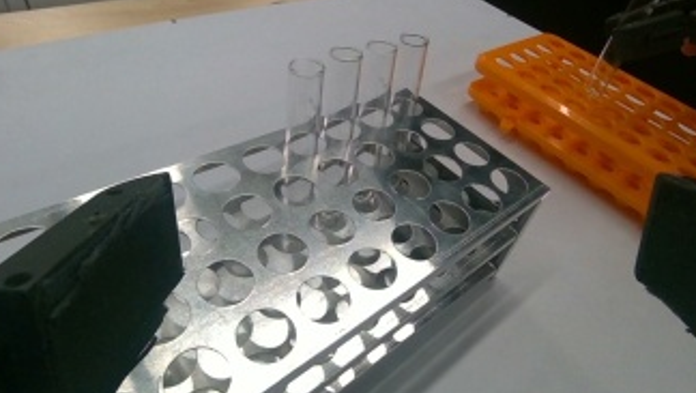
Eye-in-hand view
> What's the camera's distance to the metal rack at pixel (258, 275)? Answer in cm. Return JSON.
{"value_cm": 16}
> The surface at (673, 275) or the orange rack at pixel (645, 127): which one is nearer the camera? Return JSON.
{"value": "surface at (673, 275)"}
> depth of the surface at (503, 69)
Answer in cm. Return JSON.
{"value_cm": 37}
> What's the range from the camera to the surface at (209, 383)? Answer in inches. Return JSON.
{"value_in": 5}
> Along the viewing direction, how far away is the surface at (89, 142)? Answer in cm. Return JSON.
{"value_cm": 30}
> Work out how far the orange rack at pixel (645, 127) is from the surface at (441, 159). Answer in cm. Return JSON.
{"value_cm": 22}
